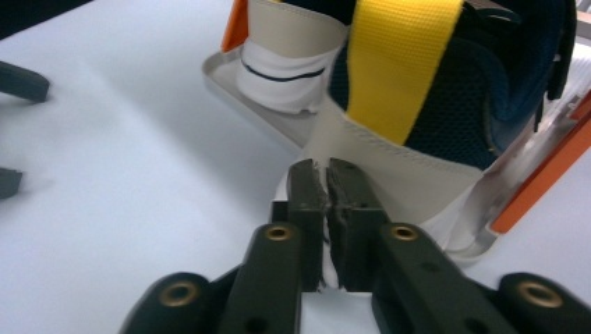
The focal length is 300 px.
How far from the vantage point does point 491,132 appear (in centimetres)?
10.0

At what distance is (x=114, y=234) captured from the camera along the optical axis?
17.6 cm

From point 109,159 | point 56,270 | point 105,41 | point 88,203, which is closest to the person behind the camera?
point 56,270

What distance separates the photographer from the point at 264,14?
18.1cm

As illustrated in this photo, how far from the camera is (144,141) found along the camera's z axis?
220mm

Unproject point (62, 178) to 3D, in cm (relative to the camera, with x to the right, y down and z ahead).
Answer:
(-15.8, 0.8, 20.4)

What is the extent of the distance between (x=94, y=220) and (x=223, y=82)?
0.136m

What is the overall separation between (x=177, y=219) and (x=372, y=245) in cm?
13.9

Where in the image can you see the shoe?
(420,91)

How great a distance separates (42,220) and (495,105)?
9.45 inches

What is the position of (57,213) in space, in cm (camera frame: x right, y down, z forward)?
(-14.8, 2.9, 18.8)

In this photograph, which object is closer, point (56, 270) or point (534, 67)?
point (534, 67)

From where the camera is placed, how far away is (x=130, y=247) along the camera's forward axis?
171 mm

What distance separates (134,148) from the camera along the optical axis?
0.216m

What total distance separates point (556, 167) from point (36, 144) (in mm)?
324

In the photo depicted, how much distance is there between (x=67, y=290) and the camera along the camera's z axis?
0.521 feet

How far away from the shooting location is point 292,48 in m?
0.188

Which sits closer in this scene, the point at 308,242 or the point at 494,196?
the point at 308,242
